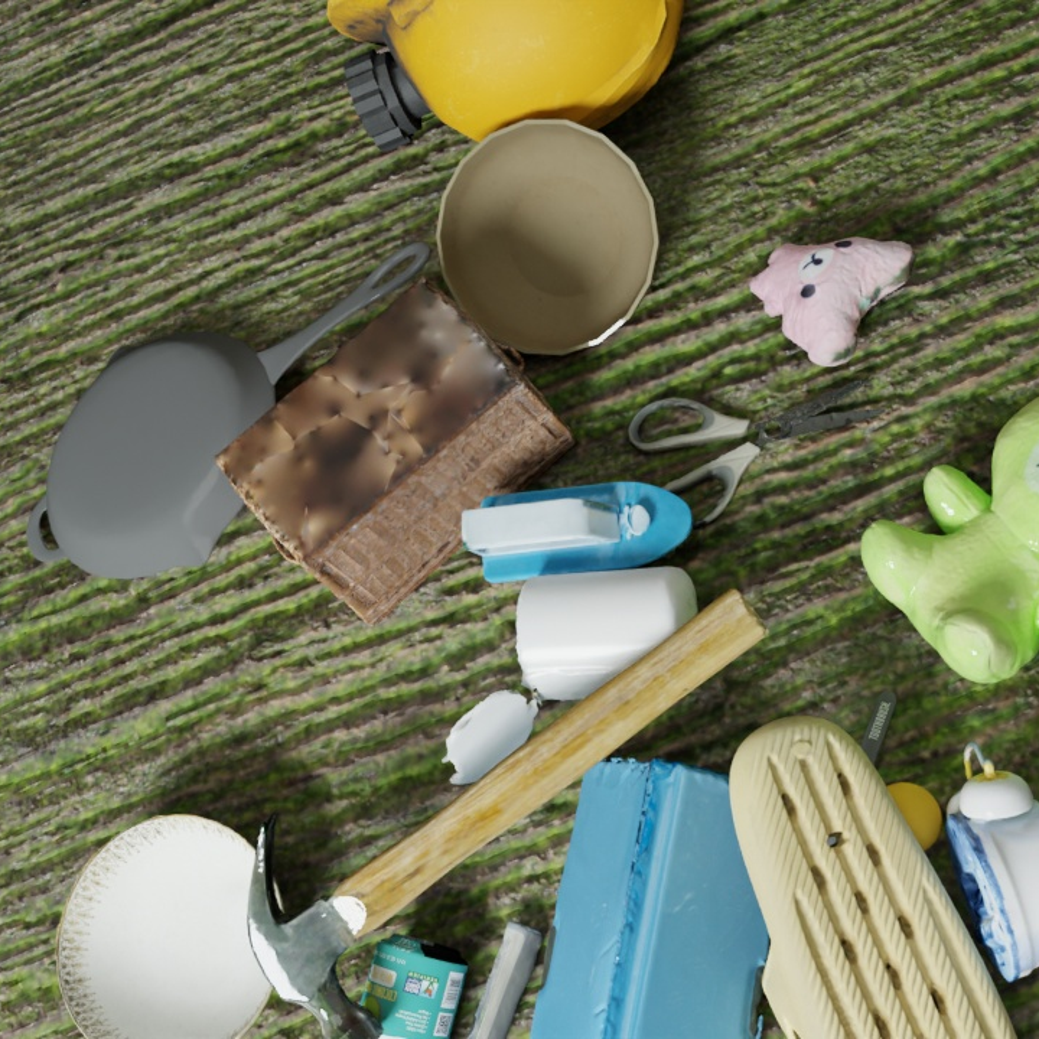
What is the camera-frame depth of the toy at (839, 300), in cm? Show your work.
Edges: (902, 241), (810, 360)
True size across the view ≈ 9.7 cm
Apparent size = sqrt((902 - 810)^2 + (360 - 241)^2) = 150 px
Focal length ≈ 1320 px
Distance from the camera = focal length * true size / apparent size = 1320 * 9.7 / 150 = 85.4 cm
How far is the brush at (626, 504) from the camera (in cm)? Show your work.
Edges: (464, 543), (692, 517)
True size across the view ≈ 14.2 cm
Apparent size = sqrt((692 - 464)^2 + (543 - 517)^2) = 229 px
Distance from the camera = focal length * true size / apparent size = 1320 * 14.2 / 229 = 81.9 cm
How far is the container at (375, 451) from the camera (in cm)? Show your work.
Edges: (281, 554), (504, 351)
True size across the view ≈ 19.4 cm
Apparent size = sqrt((504 - 281)^2 + (554 - 351)^2) = 302 px
Distance from the camera = focal length * true size / apparent size = 1320 * 19.4 / 302 = 84.8 cm
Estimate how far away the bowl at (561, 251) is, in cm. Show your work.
Edges: (547, 119), (547, 356)
True size across the view ≈ 15.9 cm
Apparent size = 356 - 119 = 237 px
Distance from the camera = focal length * true size / apparent size = 1320 * 15.9 / 237 = 88.6 cm
